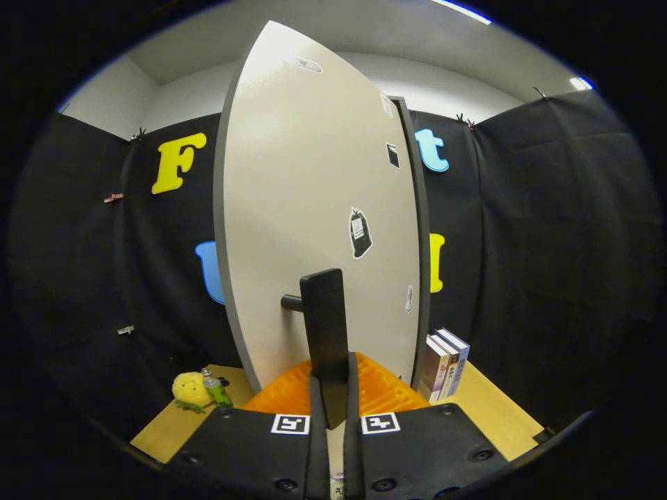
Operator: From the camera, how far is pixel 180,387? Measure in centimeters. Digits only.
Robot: 45.7
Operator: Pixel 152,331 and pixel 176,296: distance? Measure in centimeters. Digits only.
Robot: 28.0
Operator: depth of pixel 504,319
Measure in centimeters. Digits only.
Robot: 84.5
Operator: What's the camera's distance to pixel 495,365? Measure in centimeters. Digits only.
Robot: 81.0
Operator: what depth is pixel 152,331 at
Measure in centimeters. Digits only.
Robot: 72.5
